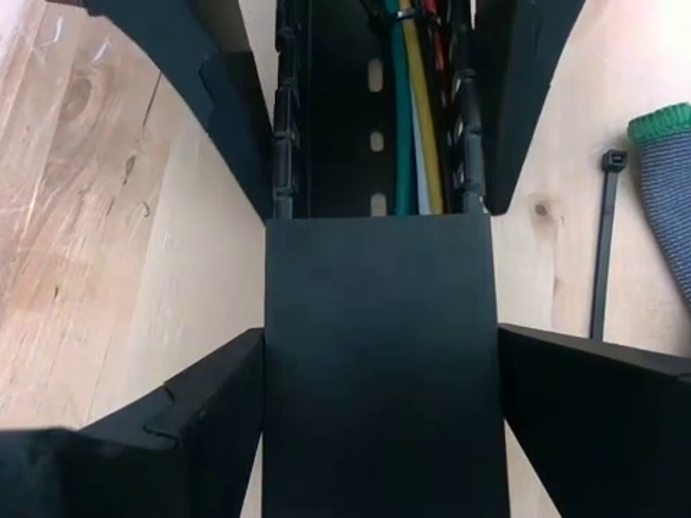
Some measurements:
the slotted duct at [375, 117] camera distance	137mm.
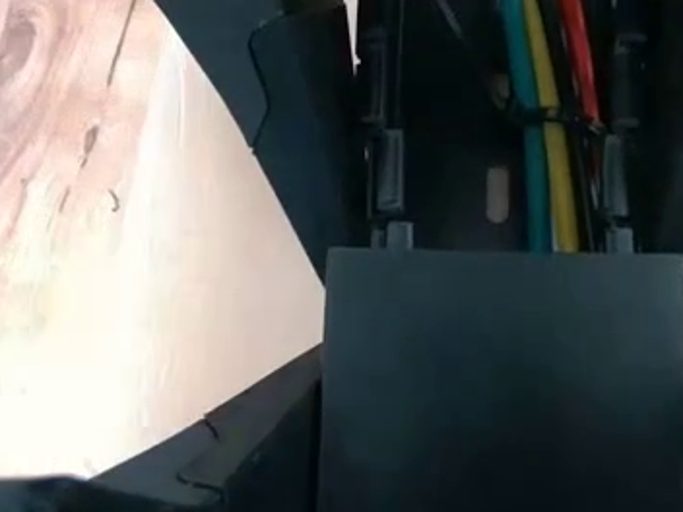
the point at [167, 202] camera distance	153mm.
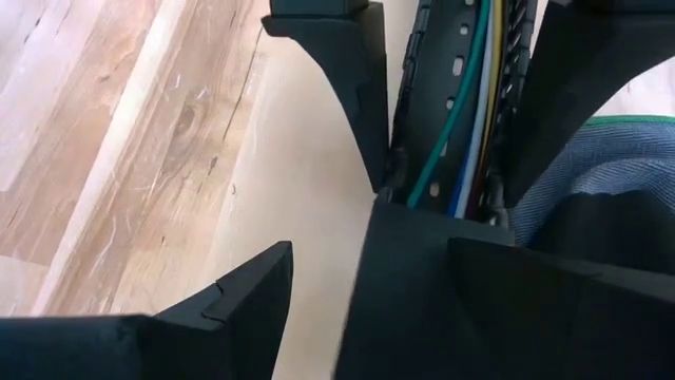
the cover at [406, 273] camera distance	115mm.
